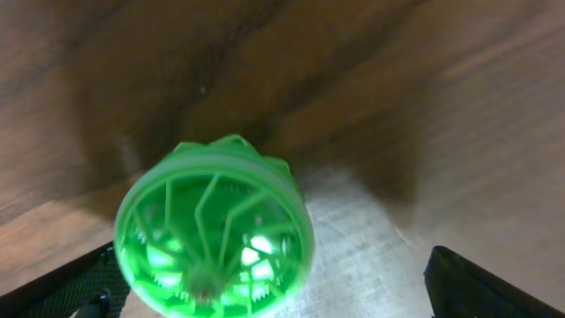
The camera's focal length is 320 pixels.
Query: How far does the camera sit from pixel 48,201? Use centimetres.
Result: 10.3cm
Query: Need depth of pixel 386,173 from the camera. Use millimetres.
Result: 101mm
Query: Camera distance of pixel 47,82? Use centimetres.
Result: 8.9cm
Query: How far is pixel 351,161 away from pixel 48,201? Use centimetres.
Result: 10.1cm
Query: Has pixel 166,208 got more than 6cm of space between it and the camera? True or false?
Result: True
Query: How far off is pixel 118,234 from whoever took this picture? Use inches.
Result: 3.1in
